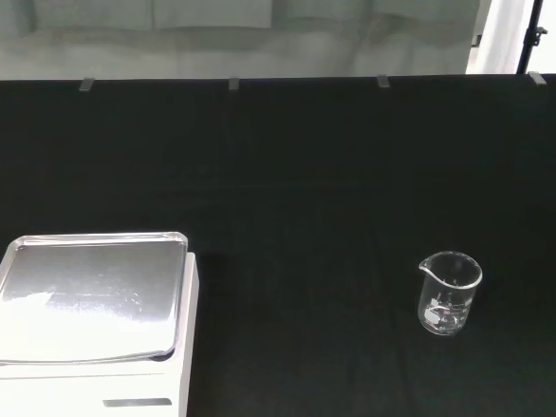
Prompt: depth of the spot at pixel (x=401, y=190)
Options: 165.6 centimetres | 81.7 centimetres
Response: 81.7 centimetres

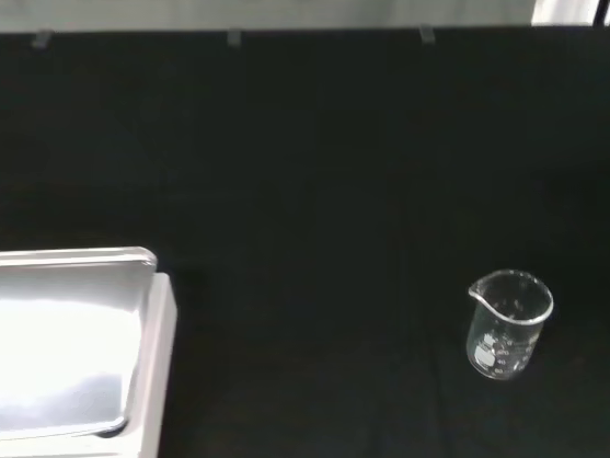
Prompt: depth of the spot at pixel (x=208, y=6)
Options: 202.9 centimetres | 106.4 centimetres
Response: 106.4 centimetres

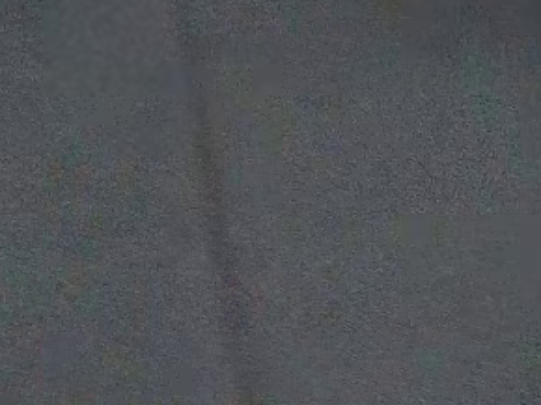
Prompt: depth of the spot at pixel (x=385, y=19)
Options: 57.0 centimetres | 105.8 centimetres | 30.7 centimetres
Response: 30.7 centimetres

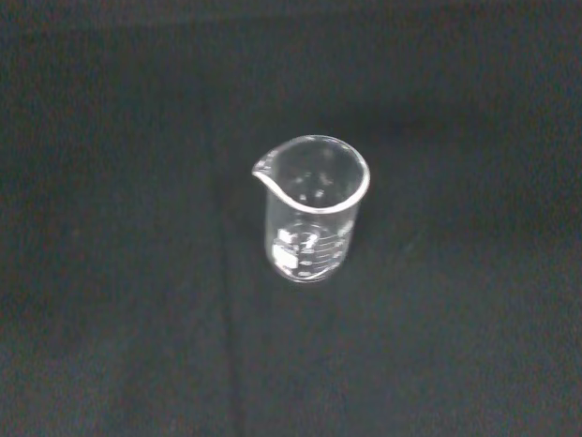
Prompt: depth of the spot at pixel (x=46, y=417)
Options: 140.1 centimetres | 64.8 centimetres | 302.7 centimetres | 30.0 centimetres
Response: 30.0 centimetres

